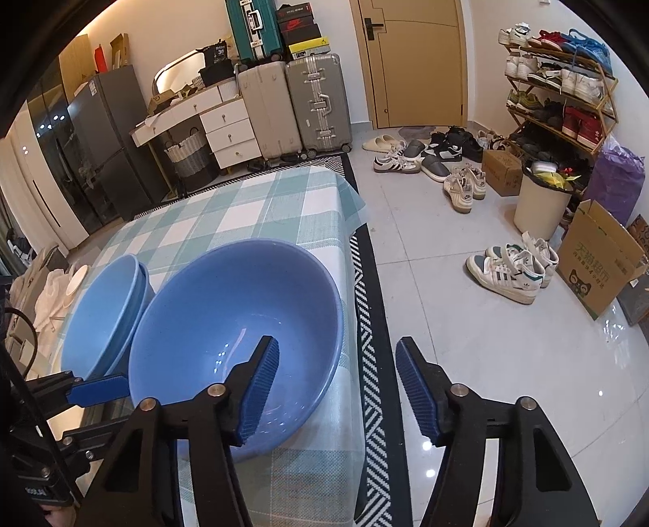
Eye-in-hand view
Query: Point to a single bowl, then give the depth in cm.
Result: 227,324, 24.1cm
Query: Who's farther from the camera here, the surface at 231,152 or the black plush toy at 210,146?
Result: No black plush toy visible.
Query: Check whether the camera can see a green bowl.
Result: No.
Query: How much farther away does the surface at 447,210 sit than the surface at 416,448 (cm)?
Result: About 62.0cm.
